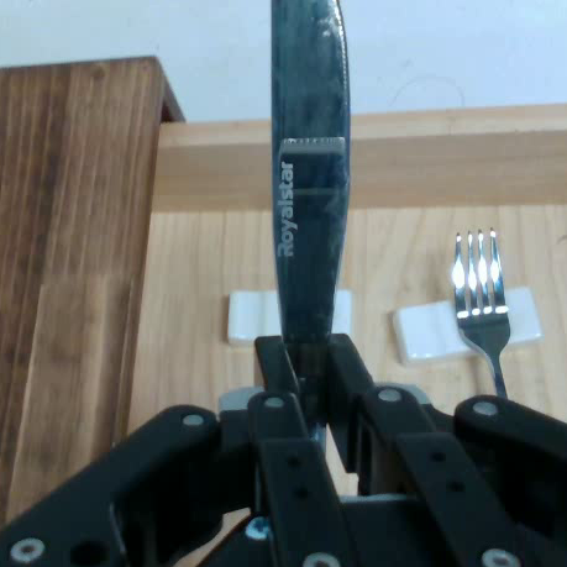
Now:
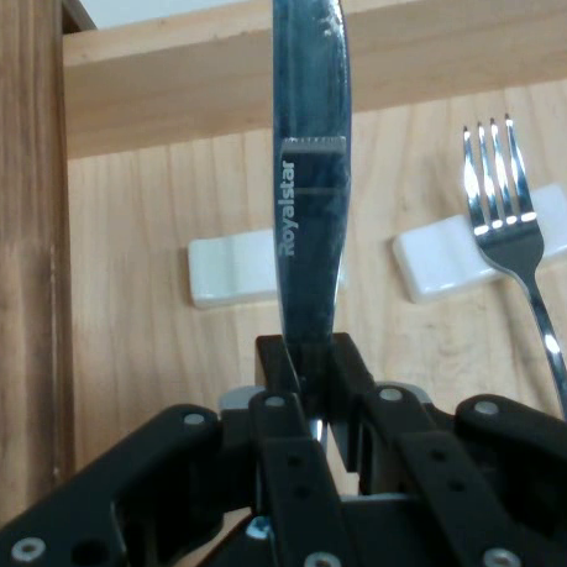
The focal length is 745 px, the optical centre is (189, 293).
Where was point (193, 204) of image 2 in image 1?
[238, 262]
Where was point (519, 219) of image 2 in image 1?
[493, 310]
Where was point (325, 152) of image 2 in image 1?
moved
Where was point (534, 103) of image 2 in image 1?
[521, 220]
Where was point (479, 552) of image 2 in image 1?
on the gripper
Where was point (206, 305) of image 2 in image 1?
[238, 343]
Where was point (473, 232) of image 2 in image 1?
[456, 315]
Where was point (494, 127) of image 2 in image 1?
[481, 236]
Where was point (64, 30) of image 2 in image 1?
[162, 120]
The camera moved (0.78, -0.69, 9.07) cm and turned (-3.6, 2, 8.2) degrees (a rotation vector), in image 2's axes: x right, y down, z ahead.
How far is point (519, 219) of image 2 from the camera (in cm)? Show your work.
In image 1: (493, 310)
Lens distortion: small
Without the rotation = (493, 310) rotated by (3.6, -2, -8.2) degrees = (460, 222)
Disparity in x = 460 − 519 = -59 px
Pixels from centre = 460 − 189 = 271 px
Depth = (focal length × move right − pixels from centre × move ahead) / disparity = (745 × 0.78 − 271 × 9.07) / (-59) = (581.1 − 2457.97) / (-59) = -1876.87 / (-59) = 31.8 cm
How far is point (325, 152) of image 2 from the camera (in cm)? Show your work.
In image 1: it moved, so can't triangulate
Depth by eye ≈ 17.1 cm
